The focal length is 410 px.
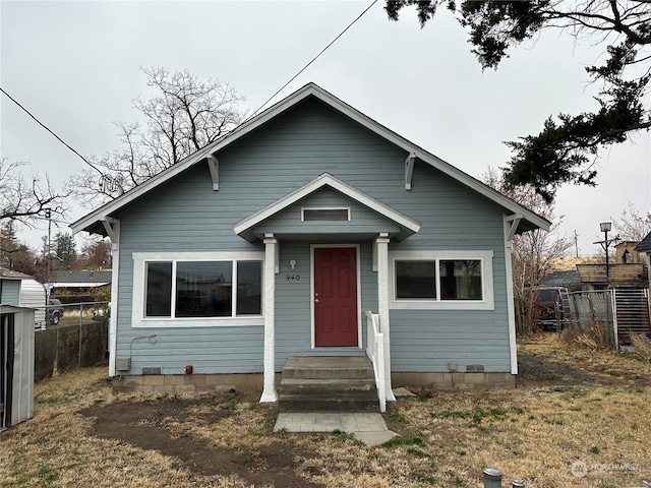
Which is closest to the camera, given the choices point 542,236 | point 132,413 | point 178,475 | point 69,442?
point 178,475

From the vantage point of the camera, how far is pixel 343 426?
5.60 metres

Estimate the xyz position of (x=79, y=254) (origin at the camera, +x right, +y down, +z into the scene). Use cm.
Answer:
(-3663, 159, 6172)

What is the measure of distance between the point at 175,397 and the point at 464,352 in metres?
5.44

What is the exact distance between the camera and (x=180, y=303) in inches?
311

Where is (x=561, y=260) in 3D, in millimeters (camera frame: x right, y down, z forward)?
(27805, 1973, 48656)

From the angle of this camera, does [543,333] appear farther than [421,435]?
Yes

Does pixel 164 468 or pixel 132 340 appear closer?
pixel 164 468

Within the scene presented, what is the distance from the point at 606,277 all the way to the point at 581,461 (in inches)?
729

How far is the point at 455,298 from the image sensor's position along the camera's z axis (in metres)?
8.04

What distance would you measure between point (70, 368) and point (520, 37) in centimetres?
1120

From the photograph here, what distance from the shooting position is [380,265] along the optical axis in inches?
280

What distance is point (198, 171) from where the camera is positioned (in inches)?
321

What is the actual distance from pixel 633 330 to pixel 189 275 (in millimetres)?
12651

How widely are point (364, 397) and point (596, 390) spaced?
4.49 m

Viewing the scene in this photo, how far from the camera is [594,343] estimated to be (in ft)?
41.0

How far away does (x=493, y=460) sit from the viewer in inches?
176

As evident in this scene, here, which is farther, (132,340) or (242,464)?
(132,340)

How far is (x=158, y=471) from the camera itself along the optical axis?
4262 millimetres

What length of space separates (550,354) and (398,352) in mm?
6697

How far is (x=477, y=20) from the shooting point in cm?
627

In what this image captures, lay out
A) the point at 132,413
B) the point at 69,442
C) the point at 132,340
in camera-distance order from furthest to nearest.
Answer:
the point at 132,340
the point at 132,413
the point at 69,442

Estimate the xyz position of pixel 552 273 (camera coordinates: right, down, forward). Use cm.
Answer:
(1962, 259, 3572)
